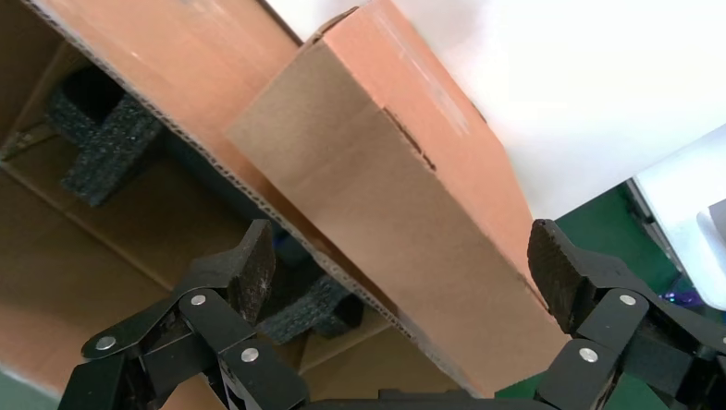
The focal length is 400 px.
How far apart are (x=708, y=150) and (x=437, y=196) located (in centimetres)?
87.5

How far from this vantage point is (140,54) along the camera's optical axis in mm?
187

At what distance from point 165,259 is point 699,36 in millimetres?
546

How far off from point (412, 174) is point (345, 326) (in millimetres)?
365

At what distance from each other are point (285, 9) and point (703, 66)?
13.85 inches

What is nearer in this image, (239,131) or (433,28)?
(239,131)

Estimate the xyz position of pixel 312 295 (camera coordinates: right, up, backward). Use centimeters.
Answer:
(-5.5, -9.9, -44.0)

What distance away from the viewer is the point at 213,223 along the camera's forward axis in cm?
48.6

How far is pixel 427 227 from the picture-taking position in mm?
163

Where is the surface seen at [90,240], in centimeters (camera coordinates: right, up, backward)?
(-27.5, -3.6, -40.7)

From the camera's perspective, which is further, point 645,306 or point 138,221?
point 138,221

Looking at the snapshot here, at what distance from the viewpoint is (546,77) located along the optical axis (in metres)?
0.344

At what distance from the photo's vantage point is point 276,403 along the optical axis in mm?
75

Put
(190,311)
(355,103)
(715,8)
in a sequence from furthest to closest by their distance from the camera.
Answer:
(715,8) > (355,103) > (190,311)

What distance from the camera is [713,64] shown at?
1.088 feet

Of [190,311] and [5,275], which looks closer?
[190,311]

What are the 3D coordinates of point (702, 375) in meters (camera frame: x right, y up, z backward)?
(0.078, -0.039, -0.090)

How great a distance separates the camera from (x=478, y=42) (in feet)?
1.084

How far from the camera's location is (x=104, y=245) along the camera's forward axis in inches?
16.30

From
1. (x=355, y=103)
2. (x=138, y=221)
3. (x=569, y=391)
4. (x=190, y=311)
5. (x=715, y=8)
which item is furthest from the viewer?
(x=138, y=221)

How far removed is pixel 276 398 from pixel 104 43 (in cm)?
17.1

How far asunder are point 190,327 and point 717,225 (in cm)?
97.9

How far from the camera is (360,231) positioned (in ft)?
0.553
